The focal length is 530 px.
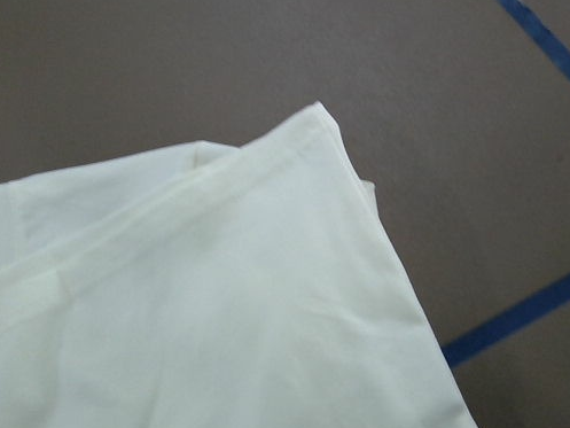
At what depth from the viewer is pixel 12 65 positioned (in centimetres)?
34.4

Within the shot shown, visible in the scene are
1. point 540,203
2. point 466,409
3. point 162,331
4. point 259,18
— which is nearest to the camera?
point 466,409

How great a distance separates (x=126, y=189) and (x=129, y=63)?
0.083 metres

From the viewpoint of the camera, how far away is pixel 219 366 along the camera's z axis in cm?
24.8

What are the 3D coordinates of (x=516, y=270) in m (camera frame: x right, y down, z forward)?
(0.103, 0.025, 0.232)

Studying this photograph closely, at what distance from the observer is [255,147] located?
279 millimetres

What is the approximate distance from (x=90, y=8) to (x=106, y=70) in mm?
52

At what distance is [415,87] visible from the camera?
0.273m

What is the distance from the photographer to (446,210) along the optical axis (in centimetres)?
24.8

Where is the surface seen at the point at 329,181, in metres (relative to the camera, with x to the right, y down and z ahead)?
(0.022, -0.016, 0.265)

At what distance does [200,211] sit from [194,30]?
0.118 meters

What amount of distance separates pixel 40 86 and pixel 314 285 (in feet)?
0.709

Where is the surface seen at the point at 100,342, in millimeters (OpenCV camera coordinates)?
(-91, 64, 267)

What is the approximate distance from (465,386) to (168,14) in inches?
10.52

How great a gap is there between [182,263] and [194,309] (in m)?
0.025

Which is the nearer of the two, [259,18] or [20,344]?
[20,344]

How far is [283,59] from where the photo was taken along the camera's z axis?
298mm

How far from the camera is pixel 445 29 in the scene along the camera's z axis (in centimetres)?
28.0

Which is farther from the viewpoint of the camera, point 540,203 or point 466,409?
point 540,203

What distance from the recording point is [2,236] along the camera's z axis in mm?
303

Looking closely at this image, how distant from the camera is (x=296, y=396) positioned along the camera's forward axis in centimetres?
23.4

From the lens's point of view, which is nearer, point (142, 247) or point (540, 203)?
point (540, 203)

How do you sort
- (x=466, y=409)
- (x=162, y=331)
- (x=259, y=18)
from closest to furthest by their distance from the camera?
(x=466, y=409) → (x=162, y=331) → (x=259, y=18)
